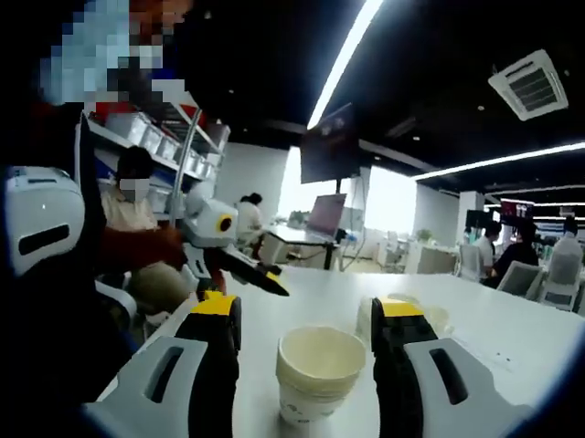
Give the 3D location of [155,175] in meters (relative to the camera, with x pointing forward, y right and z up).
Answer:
(1.719, -1.704, 0.424)

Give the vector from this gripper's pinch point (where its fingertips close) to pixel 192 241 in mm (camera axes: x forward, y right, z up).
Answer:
(107, -166, 15)

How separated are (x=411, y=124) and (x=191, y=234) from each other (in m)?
3.874

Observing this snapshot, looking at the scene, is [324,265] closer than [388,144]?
Yes

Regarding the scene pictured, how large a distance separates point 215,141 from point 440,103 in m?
3.839

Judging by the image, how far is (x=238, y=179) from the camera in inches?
190.71

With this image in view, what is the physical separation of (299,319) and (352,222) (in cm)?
487.0

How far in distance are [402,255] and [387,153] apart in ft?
8.210

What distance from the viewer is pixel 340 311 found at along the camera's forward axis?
1.396ft

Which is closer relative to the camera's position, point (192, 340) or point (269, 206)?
point (192, 340)

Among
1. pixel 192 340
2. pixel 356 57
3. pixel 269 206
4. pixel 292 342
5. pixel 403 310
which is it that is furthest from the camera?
pixel 269 206

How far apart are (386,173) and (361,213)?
1.537 metres

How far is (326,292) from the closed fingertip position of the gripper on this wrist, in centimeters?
46.5

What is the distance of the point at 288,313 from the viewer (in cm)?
38.3

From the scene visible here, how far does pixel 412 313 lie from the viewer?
79mm

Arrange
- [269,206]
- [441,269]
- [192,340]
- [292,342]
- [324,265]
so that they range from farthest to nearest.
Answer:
[269,206] > [441,269] > [324,265] > [292,342] > [192,340]

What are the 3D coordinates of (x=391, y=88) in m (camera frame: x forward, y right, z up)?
(2.186, 1.280, 1.821)

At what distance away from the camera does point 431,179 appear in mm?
5301

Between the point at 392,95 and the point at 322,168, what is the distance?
238.2 centimetres

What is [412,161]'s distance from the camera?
14.369ft

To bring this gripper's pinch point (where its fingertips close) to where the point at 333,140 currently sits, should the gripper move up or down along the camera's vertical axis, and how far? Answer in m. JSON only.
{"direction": "up", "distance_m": 0.420}

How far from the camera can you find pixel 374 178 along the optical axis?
5413 millimetres

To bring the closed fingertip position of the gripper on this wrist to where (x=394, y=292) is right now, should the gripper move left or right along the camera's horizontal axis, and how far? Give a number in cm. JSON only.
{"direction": "right", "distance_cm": 30.9}

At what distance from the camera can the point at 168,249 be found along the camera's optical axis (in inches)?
10.30

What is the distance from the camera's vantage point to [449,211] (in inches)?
217.62

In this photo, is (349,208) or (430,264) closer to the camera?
(430,264)

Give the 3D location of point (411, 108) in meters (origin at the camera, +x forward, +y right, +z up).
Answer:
(2.491, 1.777, 1.724)
